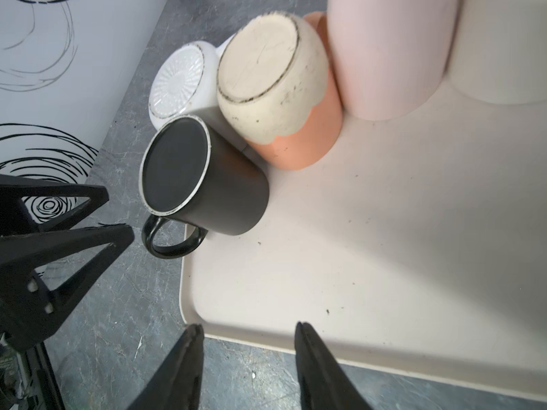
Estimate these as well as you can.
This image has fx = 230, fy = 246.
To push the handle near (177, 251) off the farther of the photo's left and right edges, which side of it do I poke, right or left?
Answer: left
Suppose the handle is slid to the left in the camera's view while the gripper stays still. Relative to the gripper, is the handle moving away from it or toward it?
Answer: away from it
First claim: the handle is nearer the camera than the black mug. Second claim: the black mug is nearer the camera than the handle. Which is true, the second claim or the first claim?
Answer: the second claim
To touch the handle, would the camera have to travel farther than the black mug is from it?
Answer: yes
